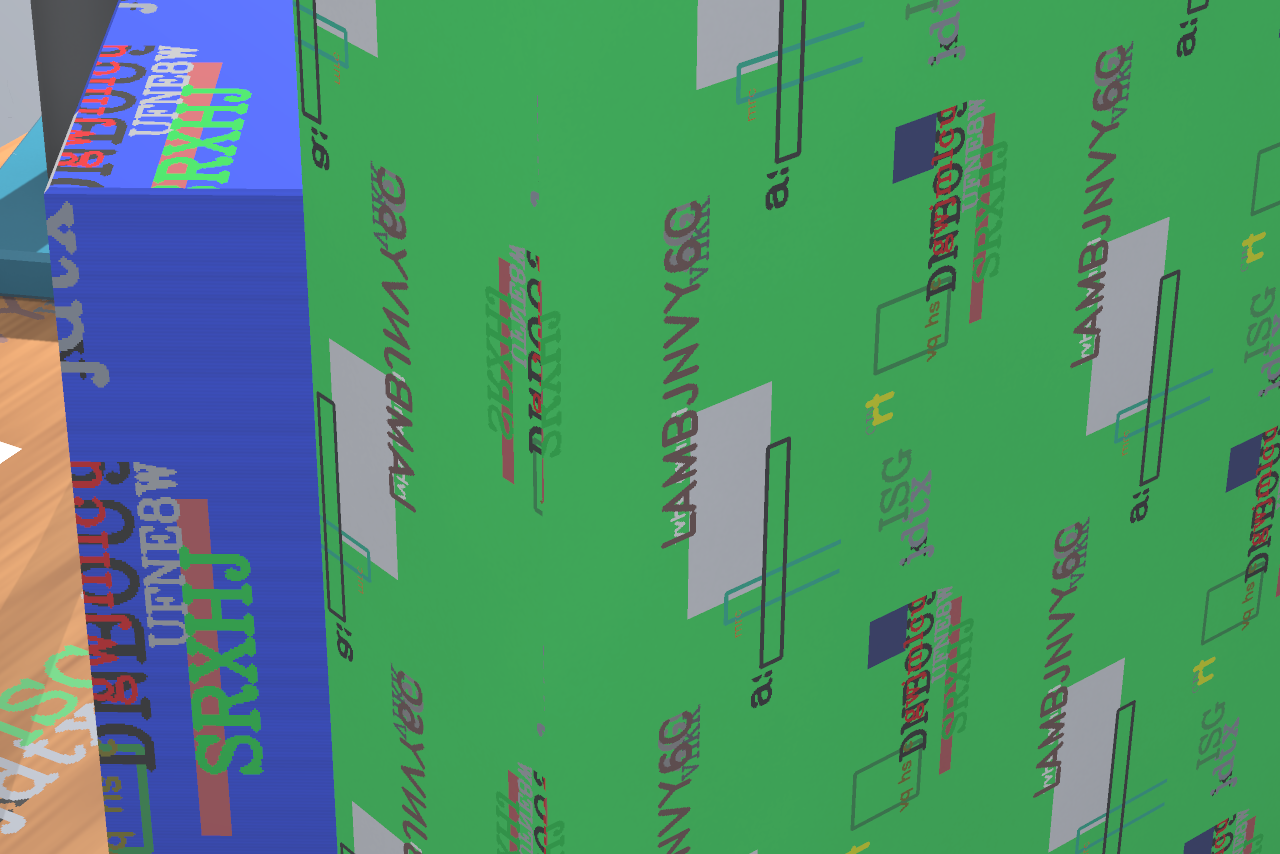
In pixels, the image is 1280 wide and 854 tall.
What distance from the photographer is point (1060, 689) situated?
0.492 meters

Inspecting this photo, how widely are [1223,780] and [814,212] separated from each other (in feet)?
0.563

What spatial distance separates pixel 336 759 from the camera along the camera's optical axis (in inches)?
18.34

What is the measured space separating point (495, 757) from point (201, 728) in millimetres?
132

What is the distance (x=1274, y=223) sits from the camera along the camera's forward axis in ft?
1.572

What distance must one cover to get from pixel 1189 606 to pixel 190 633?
16.8 cm

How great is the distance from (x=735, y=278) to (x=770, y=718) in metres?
0.074

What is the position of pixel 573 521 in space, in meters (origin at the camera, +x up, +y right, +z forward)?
(-0.012, -0.009, 0.403)

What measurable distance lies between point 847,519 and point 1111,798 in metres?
0.101

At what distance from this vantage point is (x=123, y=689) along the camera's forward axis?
54.4 cm

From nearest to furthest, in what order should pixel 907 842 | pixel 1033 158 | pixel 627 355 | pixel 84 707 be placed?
pixel 627 355 → pixel 1033 158 → pixel 907 842 → pixel 84 707

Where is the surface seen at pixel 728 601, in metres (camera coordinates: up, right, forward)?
(-0.024, 0.012, 0.430)

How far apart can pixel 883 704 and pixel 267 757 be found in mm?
135

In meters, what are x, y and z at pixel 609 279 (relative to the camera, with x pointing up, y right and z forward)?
(0.018, -0.004, 0.390)

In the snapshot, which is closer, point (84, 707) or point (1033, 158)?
point (1033, 158)

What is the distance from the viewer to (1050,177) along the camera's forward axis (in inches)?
17.28

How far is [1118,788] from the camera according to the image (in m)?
0.514

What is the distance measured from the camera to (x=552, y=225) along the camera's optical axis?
380mm

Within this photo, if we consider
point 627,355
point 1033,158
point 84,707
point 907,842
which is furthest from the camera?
point 84,707

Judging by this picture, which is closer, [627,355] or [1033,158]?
[627,355]

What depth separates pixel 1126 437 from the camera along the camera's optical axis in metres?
0.476

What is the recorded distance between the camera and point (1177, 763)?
1.717 feet

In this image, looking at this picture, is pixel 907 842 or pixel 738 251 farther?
pixel 907 842
